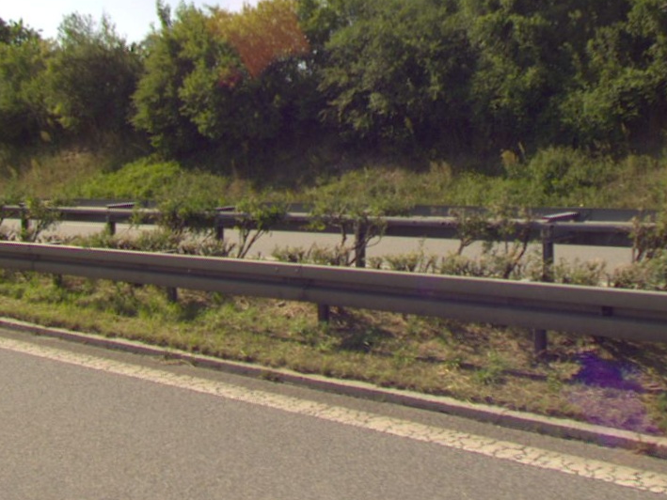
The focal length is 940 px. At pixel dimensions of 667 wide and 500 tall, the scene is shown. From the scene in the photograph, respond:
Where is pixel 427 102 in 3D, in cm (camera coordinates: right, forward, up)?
(282, 2793, 429)

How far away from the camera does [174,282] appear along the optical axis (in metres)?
8.35

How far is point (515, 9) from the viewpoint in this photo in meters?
27.7

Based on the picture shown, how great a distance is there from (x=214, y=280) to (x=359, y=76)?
77.5 feet

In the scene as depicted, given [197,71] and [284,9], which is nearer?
[284,9]

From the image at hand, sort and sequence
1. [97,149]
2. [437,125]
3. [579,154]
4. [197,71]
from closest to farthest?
[579,154] → [437,125] → [197,71] → [97,149]

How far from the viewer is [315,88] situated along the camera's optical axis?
32701mm

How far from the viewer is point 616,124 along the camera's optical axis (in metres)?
24.8

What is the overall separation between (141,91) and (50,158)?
8952 millimetres

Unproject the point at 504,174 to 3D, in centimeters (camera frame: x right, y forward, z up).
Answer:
(475, 2602, 204)

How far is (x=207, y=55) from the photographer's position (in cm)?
3481

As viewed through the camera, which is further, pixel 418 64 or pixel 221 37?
pixel 221 37

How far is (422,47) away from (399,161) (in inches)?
142

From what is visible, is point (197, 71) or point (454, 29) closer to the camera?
point (454, 29)

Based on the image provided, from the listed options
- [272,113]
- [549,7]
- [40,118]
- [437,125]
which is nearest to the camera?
[549,7]

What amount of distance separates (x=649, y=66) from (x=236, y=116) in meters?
15.1

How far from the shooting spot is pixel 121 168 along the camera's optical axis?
127ft

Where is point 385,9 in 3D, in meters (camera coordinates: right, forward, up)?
(1.70, 30.23, 7.64)

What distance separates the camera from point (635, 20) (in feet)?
87.8

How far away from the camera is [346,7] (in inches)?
1264

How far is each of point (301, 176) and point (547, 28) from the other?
31.2ft

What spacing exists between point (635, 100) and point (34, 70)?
3603cm

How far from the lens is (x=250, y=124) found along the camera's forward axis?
32.6 m
